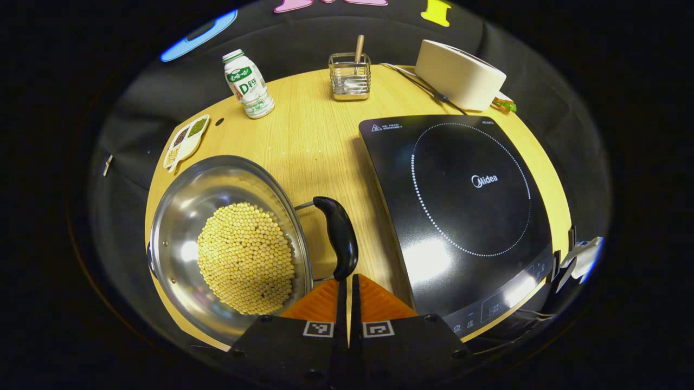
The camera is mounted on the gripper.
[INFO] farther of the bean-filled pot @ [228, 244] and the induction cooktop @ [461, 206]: The bean-filled pot.
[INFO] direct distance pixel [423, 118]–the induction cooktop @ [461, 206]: 0.137m.
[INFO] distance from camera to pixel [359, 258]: 0.187m.
